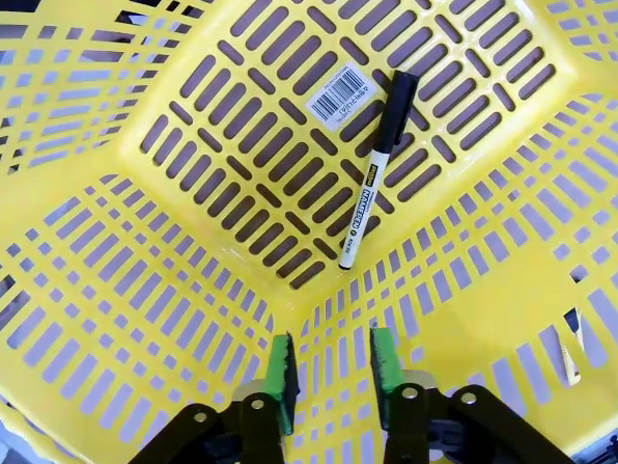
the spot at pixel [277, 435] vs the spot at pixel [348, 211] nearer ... the spot at pixel [277, 435]
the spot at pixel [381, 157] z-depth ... 22.0 cm
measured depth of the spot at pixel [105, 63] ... 15.6 cm
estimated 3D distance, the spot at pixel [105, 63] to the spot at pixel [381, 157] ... 16.4 cm
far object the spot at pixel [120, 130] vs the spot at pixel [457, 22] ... the spot at pixel [120, 130]
